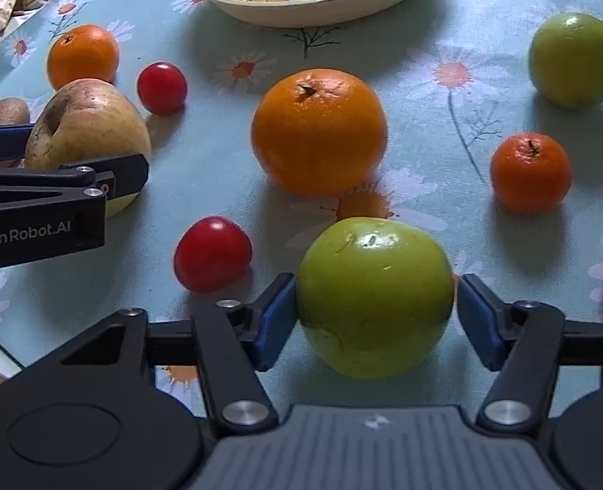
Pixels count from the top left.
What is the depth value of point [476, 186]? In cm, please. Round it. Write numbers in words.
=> Nineteen centimetres
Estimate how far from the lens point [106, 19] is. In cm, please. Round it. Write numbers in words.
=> Thirty-five centimetres
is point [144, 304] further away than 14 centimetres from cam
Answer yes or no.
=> Yes
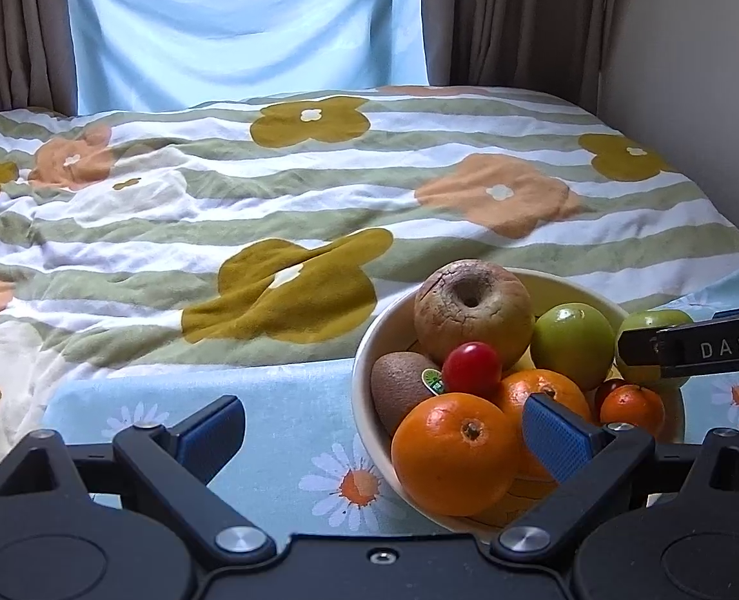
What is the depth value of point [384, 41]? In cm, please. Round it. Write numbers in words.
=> One hundred thirty-six centimetres
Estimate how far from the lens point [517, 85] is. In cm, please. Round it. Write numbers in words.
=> One hundred thirty-two centimetres
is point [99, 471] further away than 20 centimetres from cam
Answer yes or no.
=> No
